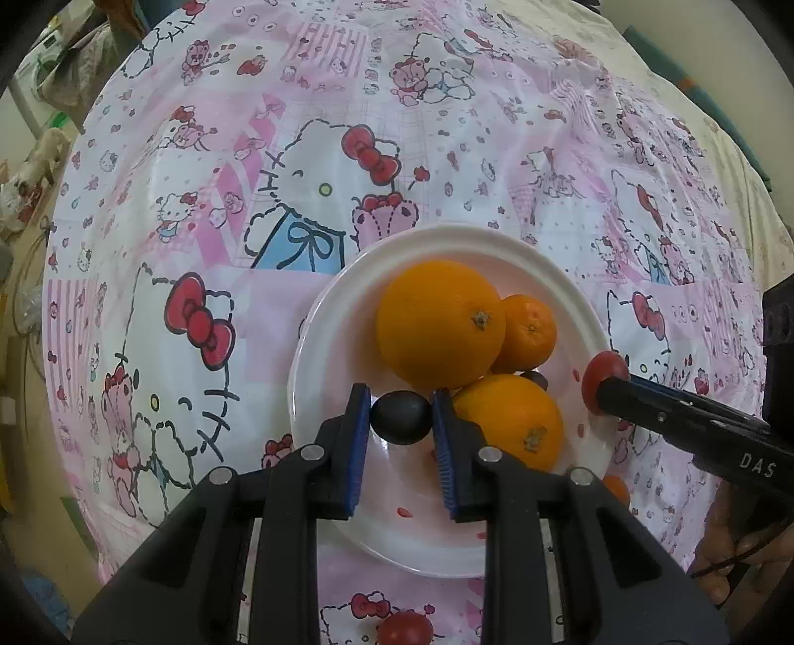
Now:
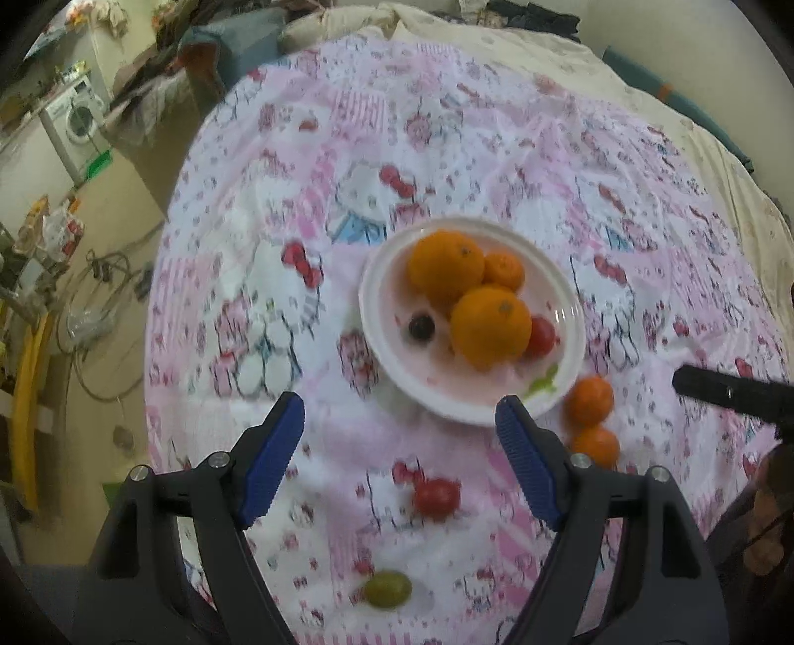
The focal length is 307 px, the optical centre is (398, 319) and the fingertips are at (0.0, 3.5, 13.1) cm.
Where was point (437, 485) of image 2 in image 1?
[406, 625]
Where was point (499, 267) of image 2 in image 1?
[526, 331]
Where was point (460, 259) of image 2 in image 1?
[470, 333]
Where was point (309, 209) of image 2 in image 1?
[221, 204]
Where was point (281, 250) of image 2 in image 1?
[166, 294]
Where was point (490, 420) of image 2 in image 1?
[477, 570]
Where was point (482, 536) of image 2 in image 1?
out of view
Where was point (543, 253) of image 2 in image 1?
[577, 289]
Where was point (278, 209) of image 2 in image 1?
[172, 209]
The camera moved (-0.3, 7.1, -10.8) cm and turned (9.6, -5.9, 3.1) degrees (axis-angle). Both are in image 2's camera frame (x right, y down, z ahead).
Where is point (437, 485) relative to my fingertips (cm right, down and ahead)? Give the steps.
In image 1: (406, 625)
Lens distortion: too large to triangulate
Depth ≈ 17.6 cm
Right of the camera ≈ 2.5 cm
Down from the camera ≈ 10.8 cm
From the fingertips = (right, down, depth) - fingertips = (2.5, 10.8, 17.6) - (0.0, 3.5, 13.1) = (2.5, 7.3, 4.5) cm
If I closed now, would that point be between the fingertips? no
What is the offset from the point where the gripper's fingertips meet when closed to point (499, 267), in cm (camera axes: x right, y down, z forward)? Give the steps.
In image 1: (526, 331)
Lens distortion: small
Corrected for the turn = (526, 331) rotated by (-9.6, 5.9, -3.1) degrees = (570, 377)
Shift in y = 377 - 267 = 110 px
Pixels from centre = 377 - 319 = 58 px
Depth = (focal length × move down - pixels from centre × move ahead) / shift = (307 × 7.1 - 58 × (-10.8)) / 110 = (2179.7 - (-626.4)) / 110 = 2806.1 / 110 = 25.5 cm
Right of the camera ≈ 8.8 cm
Down from the camera ≈ -4.5 cm
From the fingertips = (right, down, depth) - fingertips = (8.8, -4.5, 25.5) - (0.0, 3.5, 13.1) = (8.8, -8.0, 12.4) cm
If I closed now, would that point be between the fingertips? no
